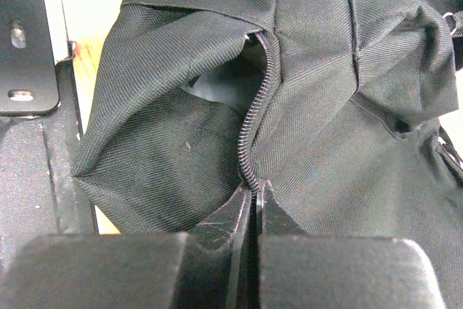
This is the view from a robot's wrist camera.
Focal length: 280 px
What is the depth gap between the gripper fingertips and the zipper near 447,149, along the approach direction only? Reply in plain English.
=> I'd say 0.110 m.
How far must the jaws travel forward to reach the level of the bag near 349,61? Reply in plain English.
=> Around 0.067 m to go.
How much approach distance remains between the fingertips and the black metal bracket near 25,80? Reply in plain English.
=> The black metal bracket near 25,80: 0.048 m.
Is the zipper near 447,149 to your left, gripper-wise? Reply YES or NO.
=> NO.
